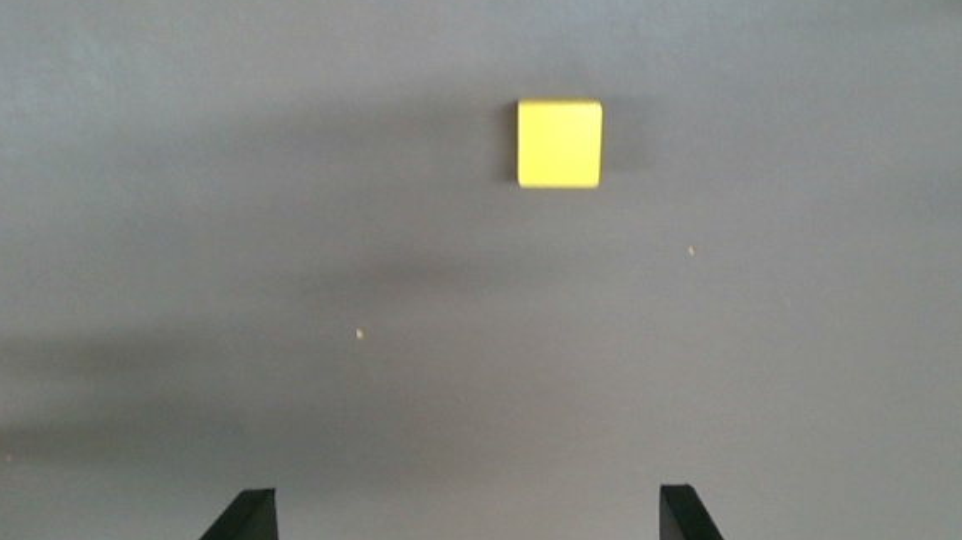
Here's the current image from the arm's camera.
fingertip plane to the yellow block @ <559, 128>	23.4 cm
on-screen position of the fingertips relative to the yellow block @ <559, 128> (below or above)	below
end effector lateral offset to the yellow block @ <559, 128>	right 4.1 cm
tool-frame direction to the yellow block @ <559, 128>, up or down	up
